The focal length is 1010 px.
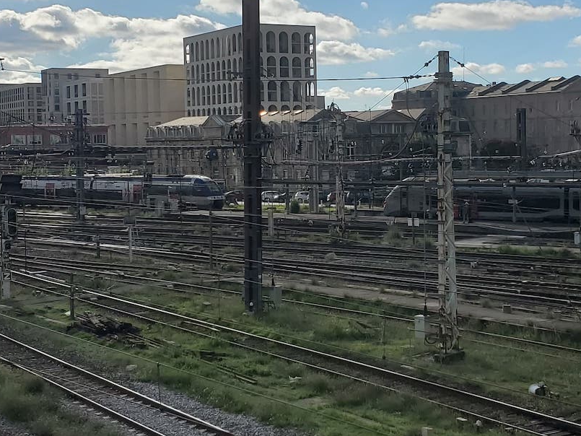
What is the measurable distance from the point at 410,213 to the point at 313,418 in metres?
36.4

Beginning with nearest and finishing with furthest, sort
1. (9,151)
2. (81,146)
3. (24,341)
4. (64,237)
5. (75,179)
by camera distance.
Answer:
(24,341) < (9,151) < (81,146) < (64,237) < (75,179)

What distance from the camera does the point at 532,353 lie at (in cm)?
2002

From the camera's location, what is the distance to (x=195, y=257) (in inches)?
1446

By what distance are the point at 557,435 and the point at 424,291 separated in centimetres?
1059

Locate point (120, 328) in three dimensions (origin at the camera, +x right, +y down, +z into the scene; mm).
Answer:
(-3980, 2602, 24140)

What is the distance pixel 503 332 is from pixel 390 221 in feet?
79.4

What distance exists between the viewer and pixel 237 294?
2897 cm

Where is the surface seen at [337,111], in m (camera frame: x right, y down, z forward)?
(2.46, -5.51, 51.86)

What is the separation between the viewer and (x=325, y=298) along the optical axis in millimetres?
28299

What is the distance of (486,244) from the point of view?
1602 inches

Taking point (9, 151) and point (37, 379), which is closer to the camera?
point (37, 379)

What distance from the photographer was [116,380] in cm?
1887

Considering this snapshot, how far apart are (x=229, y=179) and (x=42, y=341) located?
136ft

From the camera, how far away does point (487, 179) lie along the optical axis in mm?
47884

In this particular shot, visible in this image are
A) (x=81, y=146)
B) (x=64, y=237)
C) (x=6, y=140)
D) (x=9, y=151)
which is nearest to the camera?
(x=9, y=151)

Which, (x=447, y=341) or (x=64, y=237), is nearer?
(x=447, y=341)

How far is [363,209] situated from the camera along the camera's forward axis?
188 feet

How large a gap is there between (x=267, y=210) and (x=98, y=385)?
42.1 m

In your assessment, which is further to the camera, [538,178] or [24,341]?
[538,178]

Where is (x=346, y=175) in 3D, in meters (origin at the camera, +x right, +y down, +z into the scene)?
(3.70, -2.78, 65.98)

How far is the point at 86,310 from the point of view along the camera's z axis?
2773 centimetres

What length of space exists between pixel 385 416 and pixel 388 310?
1025 cm
